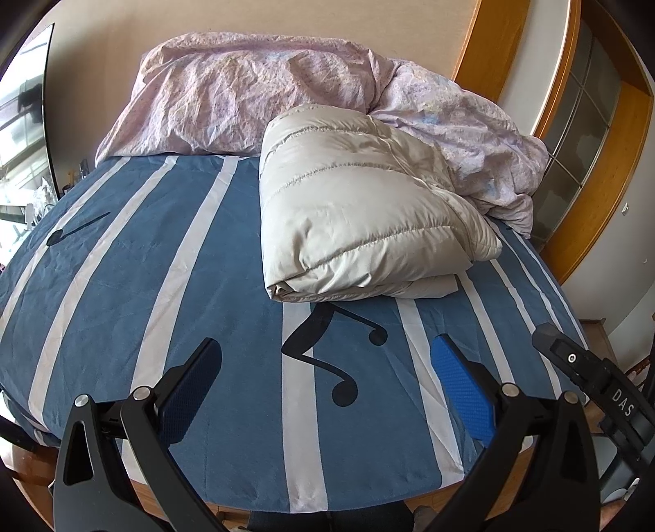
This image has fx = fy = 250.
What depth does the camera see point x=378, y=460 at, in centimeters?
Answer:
15.8cm.
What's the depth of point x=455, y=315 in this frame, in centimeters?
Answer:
29.5cm.
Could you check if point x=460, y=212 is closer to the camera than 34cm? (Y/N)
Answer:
Y.
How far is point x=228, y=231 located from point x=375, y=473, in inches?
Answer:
12.1in.
